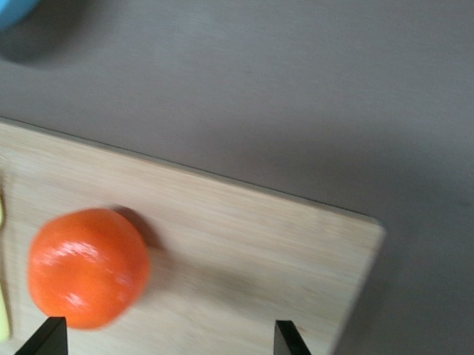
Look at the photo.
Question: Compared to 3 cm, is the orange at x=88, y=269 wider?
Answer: Yep.

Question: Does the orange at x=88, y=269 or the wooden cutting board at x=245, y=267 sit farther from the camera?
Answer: The wooden cutting board.

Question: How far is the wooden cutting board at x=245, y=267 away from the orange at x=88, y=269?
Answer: Approx. 4.0 in.

